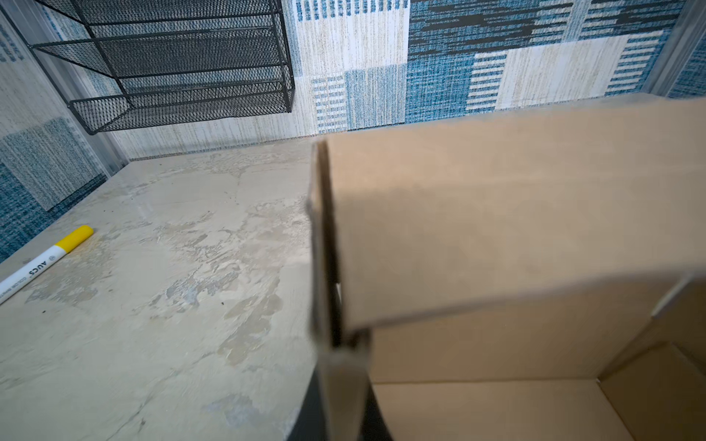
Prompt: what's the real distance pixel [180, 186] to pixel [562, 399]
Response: 48.5 cm

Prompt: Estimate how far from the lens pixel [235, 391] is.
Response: 16.4 cm

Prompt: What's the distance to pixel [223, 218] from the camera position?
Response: 32.1 cm

